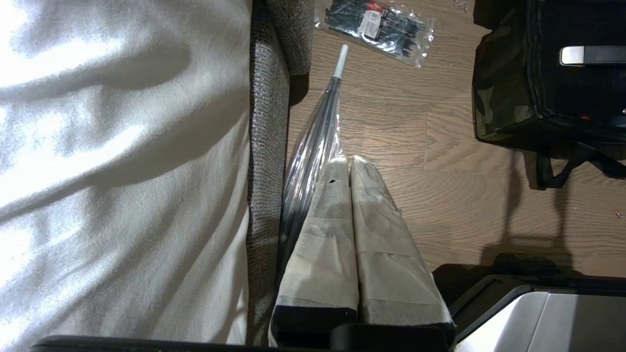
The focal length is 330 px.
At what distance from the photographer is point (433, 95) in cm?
62.9

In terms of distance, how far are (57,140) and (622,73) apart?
0.677m

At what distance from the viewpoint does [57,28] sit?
0.101 metres

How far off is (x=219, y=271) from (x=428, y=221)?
1.658ft

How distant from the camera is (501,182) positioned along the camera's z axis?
0.625 meters

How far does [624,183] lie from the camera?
62.5 cm

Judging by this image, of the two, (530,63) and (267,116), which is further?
(530,63)

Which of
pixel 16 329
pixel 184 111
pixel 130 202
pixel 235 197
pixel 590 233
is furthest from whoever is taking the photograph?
pixel 590 233

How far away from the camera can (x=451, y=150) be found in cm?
62.8

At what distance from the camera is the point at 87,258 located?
0.111 meters

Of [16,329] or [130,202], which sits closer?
[16,329]

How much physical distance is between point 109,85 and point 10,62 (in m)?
0.029

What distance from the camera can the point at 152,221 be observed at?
0.467ft

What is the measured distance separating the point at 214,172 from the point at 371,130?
0.478 metres

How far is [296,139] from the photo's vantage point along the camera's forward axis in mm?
625

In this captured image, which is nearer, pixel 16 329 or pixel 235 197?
pixel 16 329

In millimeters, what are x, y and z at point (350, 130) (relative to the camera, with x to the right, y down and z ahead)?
(71, -87, 640)

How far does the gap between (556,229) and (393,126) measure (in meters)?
0.374

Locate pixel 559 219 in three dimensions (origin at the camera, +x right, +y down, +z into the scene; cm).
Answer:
(47.4, 8.3, 62.2)

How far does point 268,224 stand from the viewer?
0.347 m

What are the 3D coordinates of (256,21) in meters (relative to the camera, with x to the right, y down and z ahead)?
(-0.049, -0.134, 0.287)

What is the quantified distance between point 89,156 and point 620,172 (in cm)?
83.3

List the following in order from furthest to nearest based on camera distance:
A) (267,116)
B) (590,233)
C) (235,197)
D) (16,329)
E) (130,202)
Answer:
(590,233) > (267,116) > (235,197) > (130,202) > (16,329)
